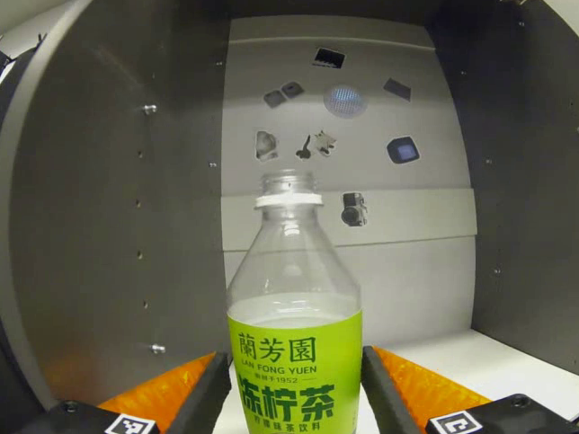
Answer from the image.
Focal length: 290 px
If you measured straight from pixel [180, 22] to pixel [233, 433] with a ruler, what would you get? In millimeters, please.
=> Straight line: 420 mm.
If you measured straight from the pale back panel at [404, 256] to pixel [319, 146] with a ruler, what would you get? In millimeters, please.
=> Straight line: 199 mm.
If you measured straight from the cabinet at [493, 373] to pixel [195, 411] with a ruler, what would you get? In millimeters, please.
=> Straight line: 309 mm.
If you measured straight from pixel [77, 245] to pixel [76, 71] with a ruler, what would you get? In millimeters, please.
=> Straight line: 92 mm.
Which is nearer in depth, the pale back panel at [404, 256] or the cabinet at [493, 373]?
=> The cabinet, I think.
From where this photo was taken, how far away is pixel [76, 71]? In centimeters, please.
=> Somewhere near 8.8 cm.
